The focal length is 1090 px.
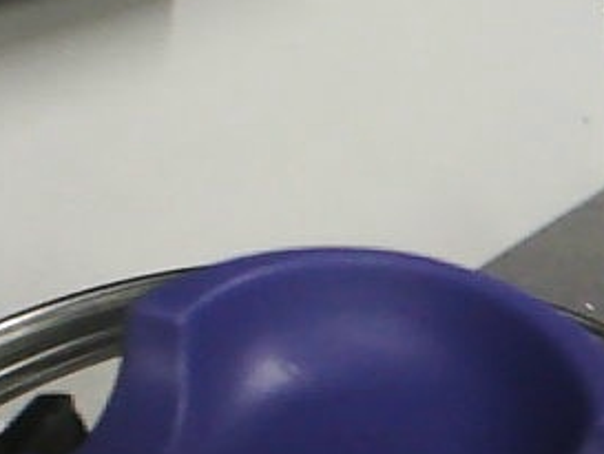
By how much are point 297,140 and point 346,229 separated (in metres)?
0.075

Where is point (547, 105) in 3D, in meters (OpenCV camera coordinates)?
(0.185, -0.092, 0.810)

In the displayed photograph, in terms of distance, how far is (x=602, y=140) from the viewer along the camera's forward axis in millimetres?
876

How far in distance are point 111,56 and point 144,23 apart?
0.084ft

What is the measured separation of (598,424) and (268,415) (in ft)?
0.112

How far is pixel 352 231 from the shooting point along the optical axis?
2.258 ft

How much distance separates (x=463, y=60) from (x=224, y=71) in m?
0.206

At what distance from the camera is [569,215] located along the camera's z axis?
0.842m

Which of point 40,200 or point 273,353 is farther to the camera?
point 40,200

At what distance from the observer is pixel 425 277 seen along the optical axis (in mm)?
125

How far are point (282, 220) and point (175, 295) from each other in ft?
1.709

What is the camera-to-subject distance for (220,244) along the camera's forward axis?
0.615m

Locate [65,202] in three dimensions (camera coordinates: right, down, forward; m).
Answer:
(-0.116, -0.012, 0.541)

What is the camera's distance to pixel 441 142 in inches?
28.72

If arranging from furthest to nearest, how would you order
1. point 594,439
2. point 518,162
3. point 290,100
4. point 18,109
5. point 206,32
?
point 518,162 > point 290,100 > point 206,32 > point 18,109 > point 594,439

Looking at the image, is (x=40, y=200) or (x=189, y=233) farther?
(x=189, y=233)

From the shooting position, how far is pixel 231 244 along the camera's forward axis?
0.620m

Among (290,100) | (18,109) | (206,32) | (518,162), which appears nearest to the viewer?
(18,109)

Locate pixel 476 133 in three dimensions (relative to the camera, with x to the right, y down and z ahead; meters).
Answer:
(0.122, -0.065, 0.755)

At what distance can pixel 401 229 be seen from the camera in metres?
0.720

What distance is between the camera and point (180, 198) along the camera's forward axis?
0.588 metres

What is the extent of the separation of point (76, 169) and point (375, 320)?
43.5cm

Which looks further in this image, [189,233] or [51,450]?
[189,233]
